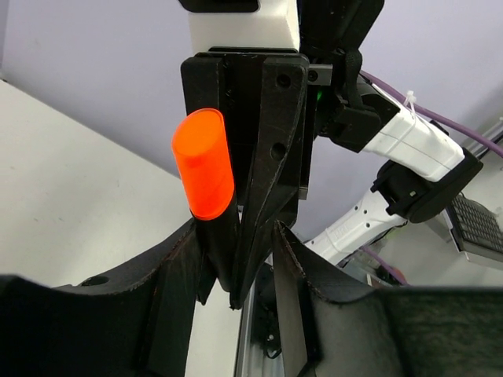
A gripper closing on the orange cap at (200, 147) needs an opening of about 20 millimeters.
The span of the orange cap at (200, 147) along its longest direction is 43 millimeters.
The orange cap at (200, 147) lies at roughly 101 millimeters from the camera.
